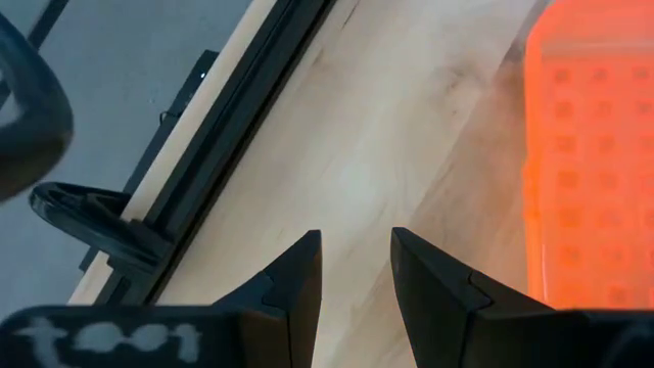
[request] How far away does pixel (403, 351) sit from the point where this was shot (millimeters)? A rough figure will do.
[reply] Roughly 156 millimetres.
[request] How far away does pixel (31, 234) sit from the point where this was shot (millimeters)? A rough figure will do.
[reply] Roughly 1059 millimetres.
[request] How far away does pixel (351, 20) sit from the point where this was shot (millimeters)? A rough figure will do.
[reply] Roughly 183 millimetres.
